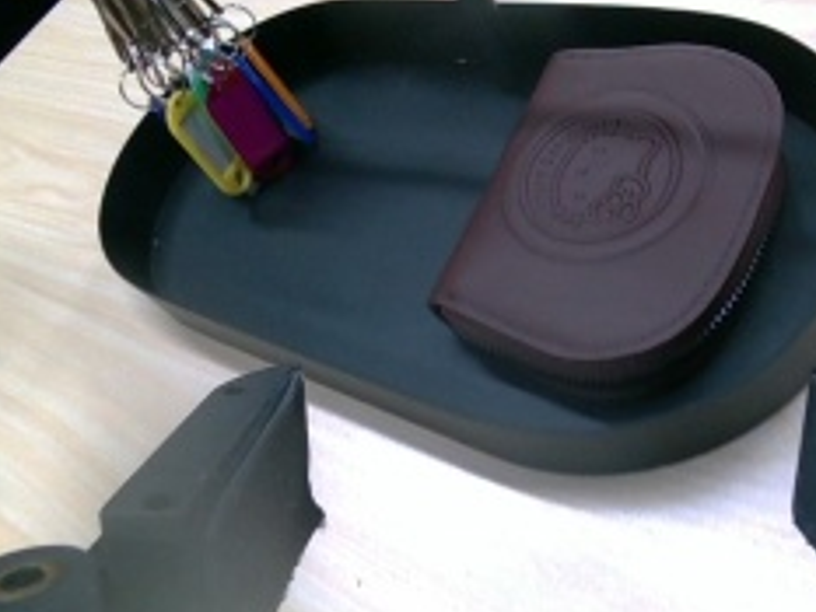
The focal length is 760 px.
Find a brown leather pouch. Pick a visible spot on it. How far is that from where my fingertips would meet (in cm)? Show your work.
Where the fingertips would meet: pixel (545, 410), depth ≈ 11.2 cm
Brown leather pouch: pixel (607, 250), depth ≈ 21.0 cm
Ahead = object depth - fingertip depth = 21.0 - 11.2 = 9.8 cm
Right of the fingertips ≈ 2.5 cm
Down from the fingertips ≈ -3.9 cm
Distance = sqrt(ahead^2 + right^2 + down^2) = sqrt(9.8^2 + 2.5^2 + (-3.9)^2) = 10.8 cm
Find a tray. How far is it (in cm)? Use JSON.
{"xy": [292, 271], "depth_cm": 29.4}
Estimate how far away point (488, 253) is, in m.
0.225
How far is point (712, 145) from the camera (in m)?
0.211
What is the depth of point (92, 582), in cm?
6.5
